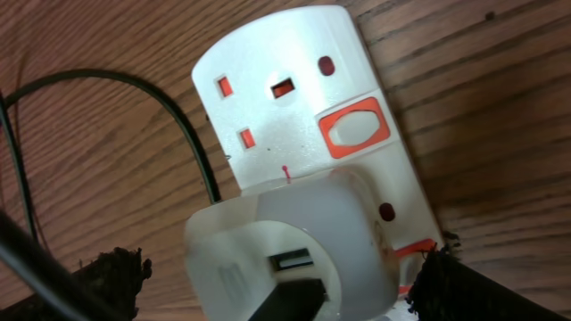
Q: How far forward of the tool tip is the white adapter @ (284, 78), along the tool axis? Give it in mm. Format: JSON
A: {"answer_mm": 34}
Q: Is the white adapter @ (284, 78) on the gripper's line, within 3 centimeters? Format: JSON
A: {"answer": false}
